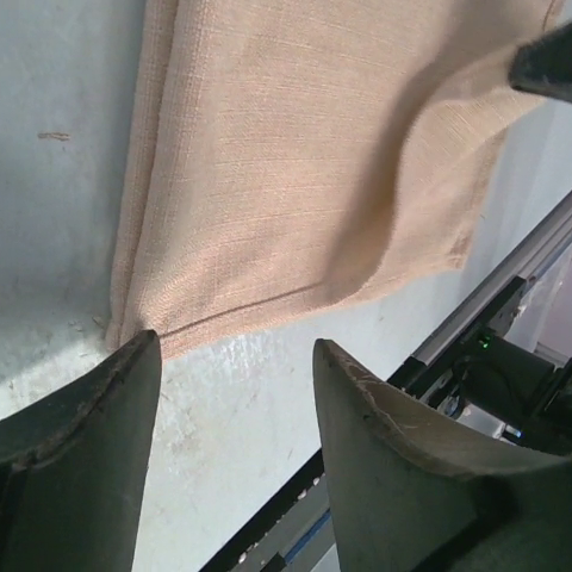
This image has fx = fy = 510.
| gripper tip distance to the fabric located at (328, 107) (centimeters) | 9.1 |
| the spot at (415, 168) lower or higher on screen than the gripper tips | higher |
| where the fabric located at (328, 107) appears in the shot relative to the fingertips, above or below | above |
